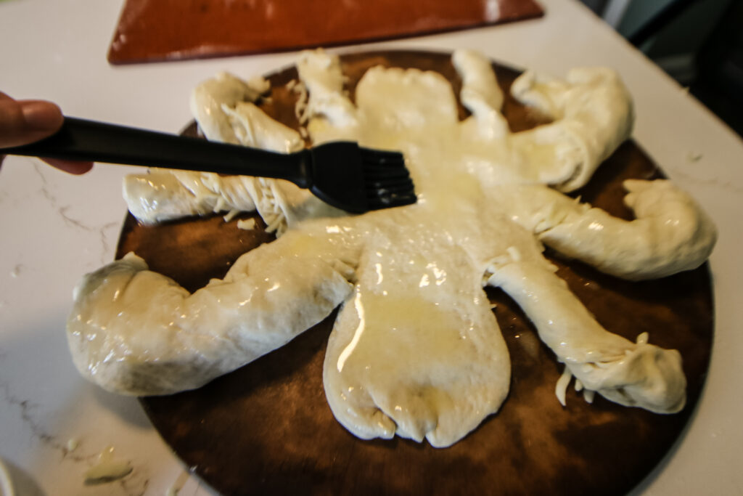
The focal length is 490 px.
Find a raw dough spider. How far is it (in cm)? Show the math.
Position in the image: (406, 251)
Edges: (76, 296), (705, 216)
Size in the image = √((705 - 76)² + (296 - 216)²) = 634 px
Actual size ≈ 35.0 cm
Distance = focal length · actual size / size in the image = 490 · 35.0 / 634 = 27.1 cm
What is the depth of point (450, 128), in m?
0.324
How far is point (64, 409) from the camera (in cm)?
26.8
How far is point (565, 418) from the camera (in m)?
0.252
